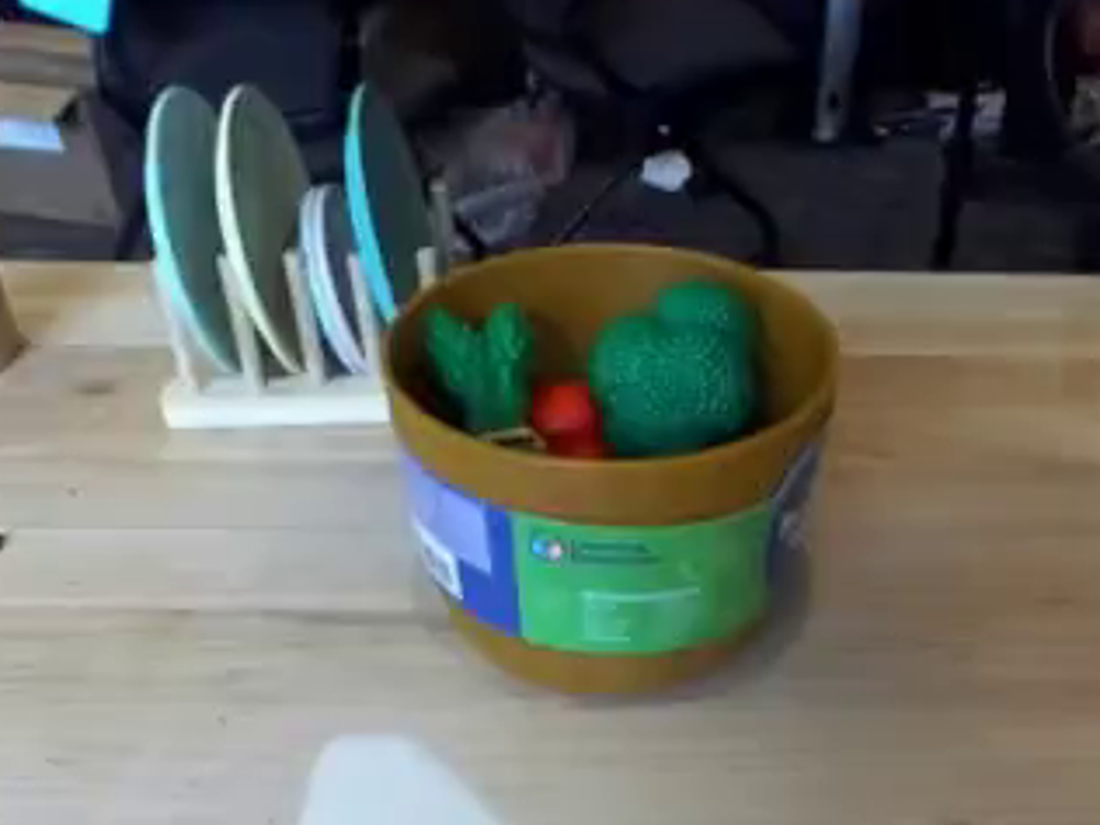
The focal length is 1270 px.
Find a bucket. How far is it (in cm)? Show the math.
Pixel: (607, 562)
Edge pixels: (409, 468), (816, 468)
Size in pixels = 816 − 409 = 407 px
Actual size ≈ 11.8 cm
Distance = focal length × actual size / size in pixels = 1270 × 11.8 / 407 = 36.8 cm
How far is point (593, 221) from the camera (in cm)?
283.6
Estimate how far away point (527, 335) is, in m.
0.409
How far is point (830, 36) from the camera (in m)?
3.094
